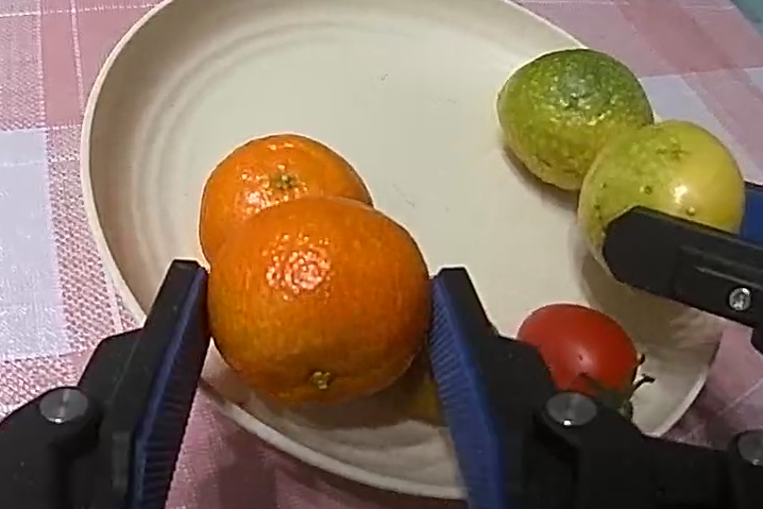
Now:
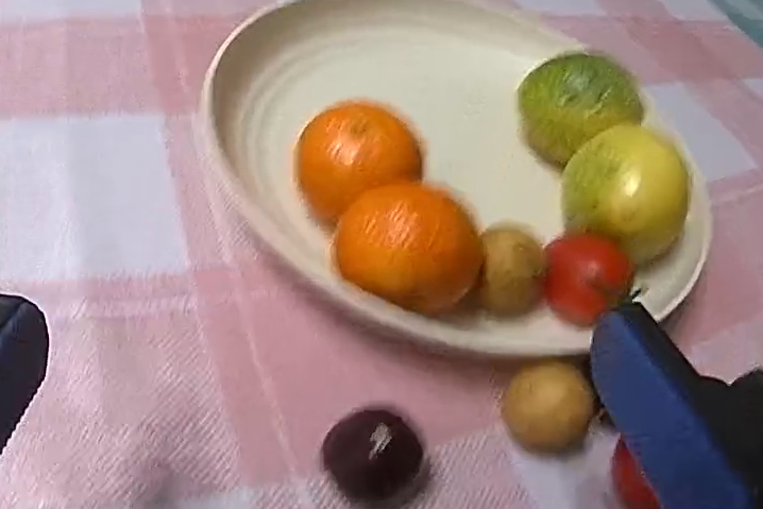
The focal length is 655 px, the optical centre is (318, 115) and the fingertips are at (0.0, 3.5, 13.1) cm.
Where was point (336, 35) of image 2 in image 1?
[273, 21]
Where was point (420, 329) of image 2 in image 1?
[356, 473]
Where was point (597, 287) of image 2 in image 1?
[591, 382]
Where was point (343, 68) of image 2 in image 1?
[280, 65]
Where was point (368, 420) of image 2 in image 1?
out of view
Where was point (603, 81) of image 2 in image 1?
[608, 84]
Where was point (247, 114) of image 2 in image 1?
[149, 133]
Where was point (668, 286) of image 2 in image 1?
[673, 392]
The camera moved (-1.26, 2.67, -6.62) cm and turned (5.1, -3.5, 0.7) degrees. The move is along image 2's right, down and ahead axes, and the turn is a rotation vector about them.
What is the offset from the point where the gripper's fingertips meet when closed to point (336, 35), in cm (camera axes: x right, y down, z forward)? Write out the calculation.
Match in image 1: (273, 21)
Lens distortion: small
Corrected for the turn = (273, 21) rotated by (-5.1, 3.5, -0.7) degrees = (313, 80)
Shift in y = 80 − 35 = 45 px
Pixels from centre = 80 − 115 = -35 px
Depth = (focal length × move down − pixels from centre × move ahead) ÷ shift = (655 × 2.67 − (-35) × (-6.62)) ÷ 45 = (1748.85 − 231.7) ÷ 45 = 1517.15 ÷ 45 = 33.7 cm
Right of the camera = (x − centre x) × depth ÷ focal length = (336 − 318) × 33.7 ÷ 655 = 0.9 cm
Down from the camera = (y − centre y) × depth ÷ focal length = (35 − 115) × 33.7 ÷ 655 = -4.1 cm
From the fingertips = (right, down, depth) − fingertips = (0.9, -4.1, 33.7) − (0.0, 3.5, 13.1) = (0.9, -7.6, 20.6) cm
Would the fingertips close on that exact spot? no
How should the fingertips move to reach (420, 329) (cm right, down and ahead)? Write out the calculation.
Match in image 1: (356, 473)
Lens distortion: too large to triangulate
Depth ≈ 19.2 cm
Right of the camera ≈ 3.1 cm
Down from the camera ≈ 6.6 cm
From the fingertips = (right, down, depth) − fingertips = (3.1, 6.6, 19.2) − (0.0, 3.5, 13.1) = (3.1, 3.1, 6.1) cm
Would the fingertips close on that exact spot? no
